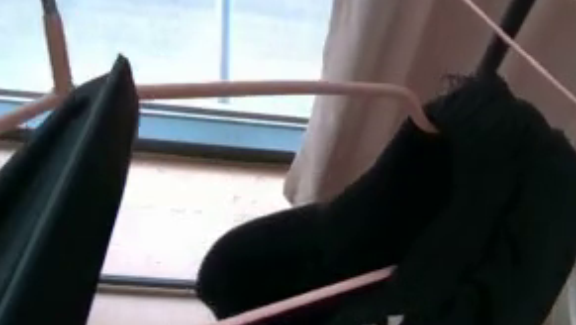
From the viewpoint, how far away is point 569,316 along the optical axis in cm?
100.7

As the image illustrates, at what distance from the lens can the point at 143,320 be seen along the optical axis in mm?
1306

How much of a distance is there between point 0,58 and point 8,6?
17.2 cm

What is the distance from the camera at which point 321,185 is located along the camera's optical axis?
119.0 centimetres

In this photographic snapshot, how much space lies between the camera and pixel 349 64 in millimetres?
892

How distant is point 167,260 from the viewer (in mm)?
1373

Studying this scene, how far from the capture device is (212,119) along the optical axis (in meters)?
1.523

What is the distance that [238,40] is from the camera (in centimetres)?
138.1

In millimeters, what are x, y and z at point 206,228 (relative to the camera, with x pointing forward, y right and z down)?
(1416, -177, 142)

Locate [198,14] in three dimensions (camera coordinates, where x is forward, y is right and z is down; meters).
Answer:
(1.316, -0.185, -0.308)

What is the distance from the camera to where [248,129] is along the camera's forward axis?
1515mm

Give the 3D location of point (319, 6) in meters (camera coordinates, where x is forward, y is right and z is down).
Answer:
(1.275, 0.064, -0.317)

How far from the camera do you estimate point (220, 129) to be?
4.949 feet
